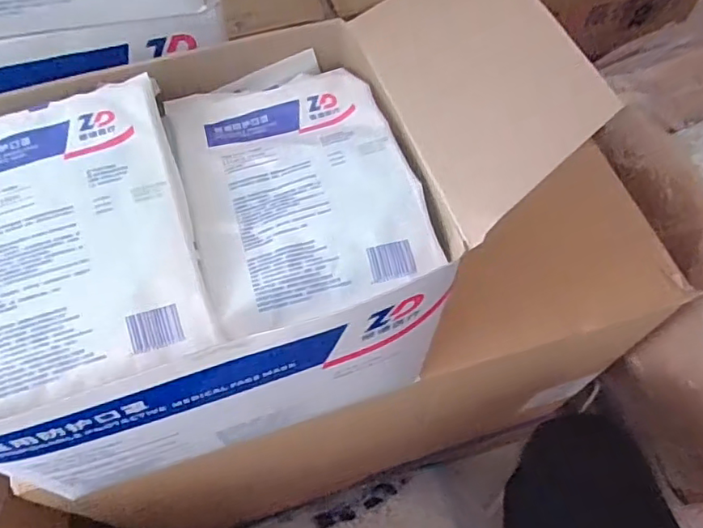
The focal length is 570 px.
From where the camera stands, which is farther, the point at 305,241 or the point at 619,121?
the point at 619,121

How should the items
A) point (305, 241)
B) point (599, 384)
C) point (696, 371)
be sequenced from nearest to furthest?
point (305, 241), point (696, 371), point (599, 384)

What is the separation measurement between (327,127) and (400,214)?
80 millimetres

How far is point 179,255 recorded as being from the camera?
282mm

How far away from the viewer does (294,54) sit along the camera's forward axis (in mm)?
387

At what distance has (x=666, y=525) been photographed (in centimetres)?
47.4

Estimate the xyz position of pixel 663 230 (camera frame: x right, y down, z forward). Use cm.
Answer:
(30.2, -3.3, 56.0)

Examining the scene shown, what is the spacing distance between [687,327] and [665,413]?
12.9 centimetres

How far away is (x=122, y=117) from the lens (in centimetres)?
31.1

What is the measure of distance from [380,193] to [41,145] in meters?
0.187

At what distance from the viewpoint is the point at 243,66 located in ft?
1.278

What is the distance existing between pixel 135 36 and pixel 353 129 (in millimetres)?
166

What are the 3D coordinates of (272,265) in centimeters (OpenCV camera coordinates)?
(-4.1, 0.1, 29.2)

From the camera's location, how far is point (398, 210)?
0.308 metres

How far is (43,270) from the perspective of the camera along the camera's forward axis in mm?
269

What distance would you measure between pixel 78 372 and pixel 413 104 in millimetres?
226

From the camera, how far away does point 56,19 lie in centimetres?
34.5

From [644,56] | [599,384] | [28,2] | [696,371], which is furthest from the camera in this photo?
[599,384]

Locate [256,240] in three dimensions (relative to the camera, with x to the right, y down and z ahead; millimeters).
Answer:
(-51, -12, 303)

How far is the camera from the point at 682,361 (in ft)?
1.897

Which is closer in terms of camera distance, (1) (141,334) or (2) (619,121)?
(1) (141,334)

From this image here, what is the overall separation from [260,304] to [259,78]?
7.00 inches
